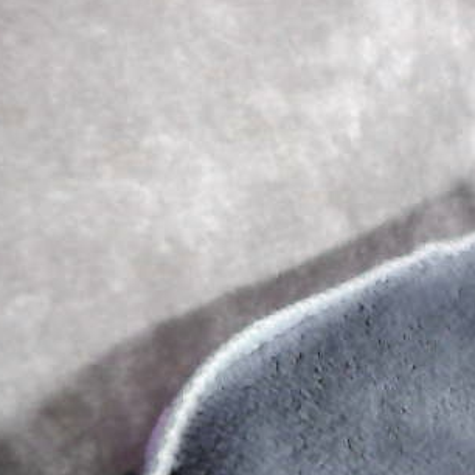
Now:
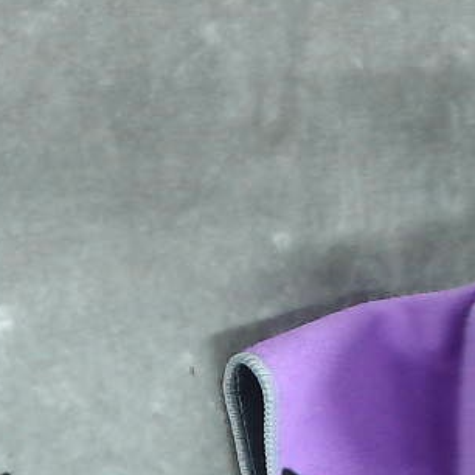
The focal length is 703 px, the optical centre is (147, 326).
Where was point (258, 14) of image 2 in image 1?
[88, 305]
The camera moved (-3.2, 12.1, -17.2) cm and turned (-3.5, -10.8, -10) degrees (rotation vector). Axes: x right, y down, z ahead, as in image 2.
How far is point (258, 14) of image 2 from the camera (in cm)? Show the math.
Same point in image 1: (88, 305)
Lens distortion: small
Corrected for the turn = (88, 305) rotated by (3.5, 10.8, 10) degrees = (229, 263)
Shift in y = 263 - 14 = 249 px
Pixels from centre = 263 - 326 = -63 px
Depth = (focal length * move down - pixels from centre * move ahead) / shift = (703 * 12.1 - (-63) * (-17.2)) / 249 = (8506.3 - 1083.6) / 249 = 7422.7 / 249 = 29.8 cm
